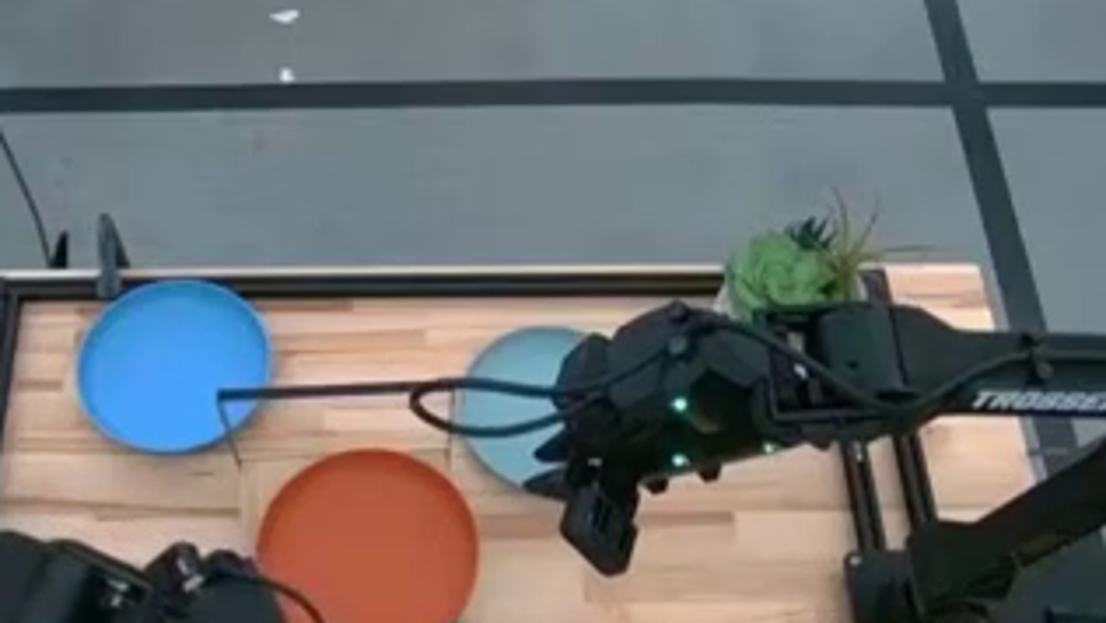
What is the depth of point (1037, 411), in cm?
64.3
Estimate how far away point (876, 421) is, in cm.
61.9
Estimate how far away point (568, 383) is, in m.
0.702
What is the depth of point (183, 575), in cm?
84.2
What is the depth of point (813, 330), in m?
0.643
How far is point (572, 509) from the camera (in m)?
0.703
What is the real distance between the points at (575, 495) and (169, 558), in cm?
32.7
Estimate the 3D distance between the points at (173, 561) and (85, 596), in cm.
16.3
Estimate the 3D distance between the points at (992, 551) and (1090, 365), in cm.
26.8
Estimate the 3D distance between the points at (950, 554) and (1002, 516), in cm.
5.7
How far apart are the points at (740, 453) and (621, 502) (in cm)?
8.1
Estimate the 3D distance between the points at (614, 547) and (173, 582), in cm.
34.1
